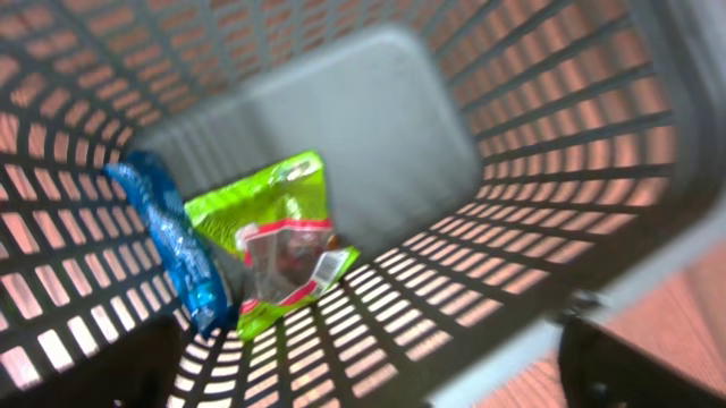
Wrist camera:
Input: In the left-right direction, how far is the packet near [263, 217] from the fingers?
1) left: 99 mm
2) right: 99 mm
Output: 1)
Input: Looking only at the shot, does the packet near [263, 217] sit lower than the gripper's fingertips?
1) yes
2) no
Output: 2)
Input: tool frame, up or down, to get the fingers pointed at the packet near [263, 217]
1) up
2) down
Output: 2)
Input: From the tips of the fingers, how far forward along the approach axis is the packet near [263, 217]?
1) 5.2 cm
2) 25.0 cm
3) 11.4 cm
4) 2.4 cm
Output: 2)
